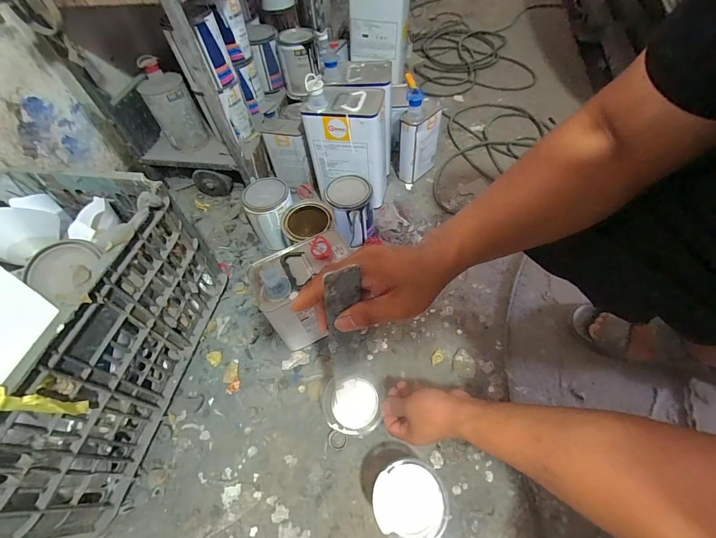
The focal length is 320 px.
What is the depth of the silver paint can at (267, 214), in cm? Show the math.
Edge pixels: (268, 177), (268, 250)
Actual size ~ 17.0 cm
Apparent size = 250 - 177 = 73 px
Distance from the camera = focal length * actual size / apparent size = 320 * 17.0 / 73 = 74.5 cm
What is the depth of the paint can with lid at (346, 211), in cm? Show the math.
Edge pixels: (338, 177), (363, 244)
Actual size ~ 16.5 cm
Apparent size = sqrt((363 - 338)**2 + (244 - 177)**2) = 72 px
Distance from the camera = focal length * actual size / apparent size = 320 * 16.5 / 72 = 73.3 cm
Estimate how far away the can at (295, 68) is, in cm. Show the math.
Edge pixels: (288, 29), (303, 99)
Actual size ~ 19.3 cm
Apparent size = sqrt((303 - 288)**2 + (99 - 29)**2) = 72 px
Distance from the camera = focal length * actual size / apparent size = 320 * 19.3 / 72 = 85.8 cm
